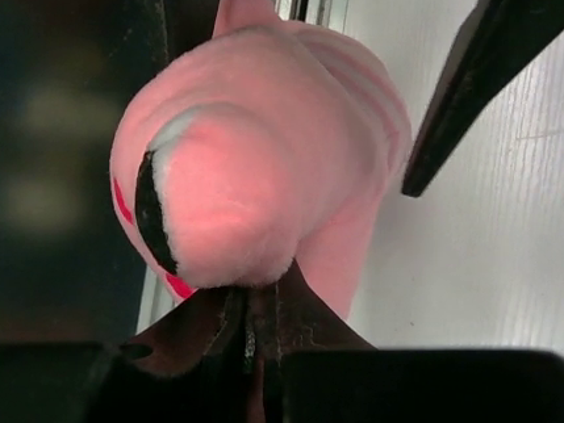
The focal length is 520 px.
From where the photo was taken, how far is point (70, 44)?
17.79 inches

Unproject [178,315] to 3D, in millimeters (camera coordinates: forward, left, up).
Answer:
(92, 18, -18)

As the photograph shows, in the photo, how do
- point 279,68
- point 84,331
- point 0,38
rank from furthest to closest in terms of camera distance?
point 0,38
point 84,331
point 279,68

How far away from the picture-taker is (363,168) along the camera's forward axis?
5.47 inches

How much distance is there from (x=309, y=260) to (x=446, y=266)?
0.232 meters

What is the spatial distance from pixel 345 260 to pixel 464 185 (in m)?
0.225

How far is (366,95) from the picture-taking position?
146 millimetres

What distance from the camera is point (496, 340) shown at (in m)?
0.343

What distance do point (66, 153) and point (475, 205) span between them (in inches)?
13.17

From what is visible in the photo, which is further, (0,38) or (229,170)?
(0,38)

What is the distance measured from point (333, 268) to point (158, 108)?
0.225 feet

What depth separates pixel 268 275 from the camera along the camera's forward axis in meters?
0.106

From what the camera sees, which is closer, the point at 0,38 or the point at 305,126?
the point at 305,126

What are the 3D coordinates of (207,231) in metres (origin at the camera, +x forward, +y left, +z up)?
(0.093, 0.013, -0.004)

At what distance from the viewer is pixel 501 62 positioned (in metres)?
0.112

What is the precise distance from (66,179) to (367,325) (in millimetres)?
278

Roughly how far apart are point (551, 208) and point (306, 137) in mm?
283

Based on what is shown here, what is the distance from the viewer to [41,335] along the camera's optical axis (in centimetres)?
44.3

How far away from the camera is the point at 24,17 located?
1.535 feet

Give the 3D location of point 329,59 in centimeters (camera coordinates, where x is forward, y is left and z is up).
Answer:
(14.1, -1.3, 4.2)

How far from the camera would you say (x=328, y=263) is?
15.3 centimetres

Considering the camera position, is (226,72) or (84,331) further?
(84,331)

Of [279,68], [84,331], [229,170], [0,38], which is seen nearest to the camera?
[229,170]
